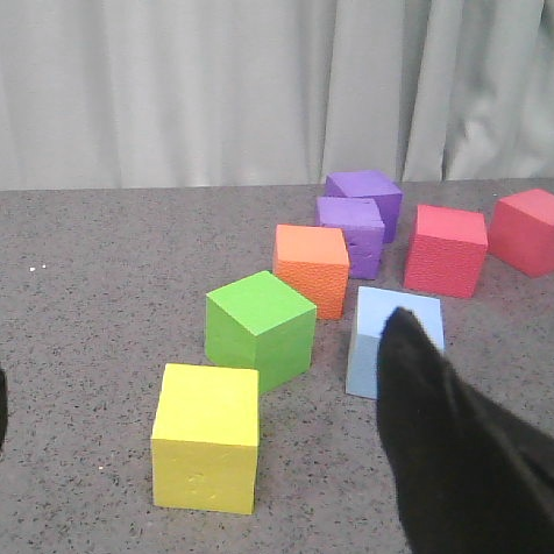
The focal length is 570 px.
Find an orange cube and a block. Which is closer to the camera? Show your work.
Orange cube: pixel (311, 255), depth ≈ 48.5 cm
Block: pixel (205, 431), depth ≈ 32.2 cm
Comparison: 32.2 < 48.5
Closer: block
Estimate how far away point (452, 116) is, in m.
0.74
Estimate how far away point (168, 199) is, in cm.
70.7
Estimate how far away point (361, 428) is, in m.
0.40
